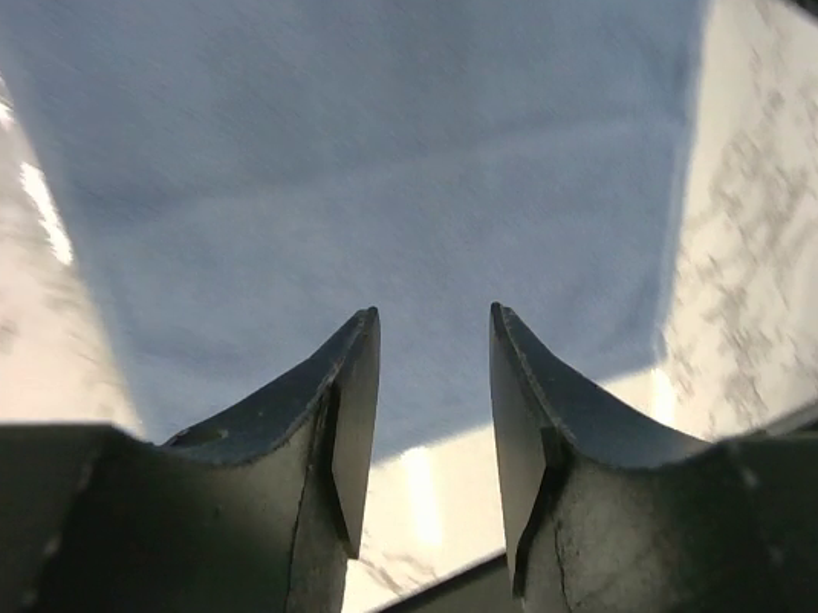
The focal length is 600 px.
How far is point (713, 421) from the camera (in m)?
0.383
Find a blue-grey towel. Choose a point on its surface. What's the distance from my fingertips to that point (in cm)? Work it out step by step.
Where the fingertips would meet: pixel (431, 323), depth ≈ 14.9 cm
Blue-grey towel: pixel (312, 100), depth ≈ 20.7 cm
Forward = object depth - fingertip depth = 20.7 - 14.9 = 5.8 cm
Right of the fingertips ≈ -4.2 cm
Down from the fingertips ≈ -7.0 cm
Distance = sqrt(forward^2 + right^2 + down^2) = sqrt(5.8^2 + (-4.2)^2 + (-7.0)^2) = 10.0 cm
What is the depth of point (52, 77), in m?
0.174
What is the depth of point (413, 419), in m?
0.281
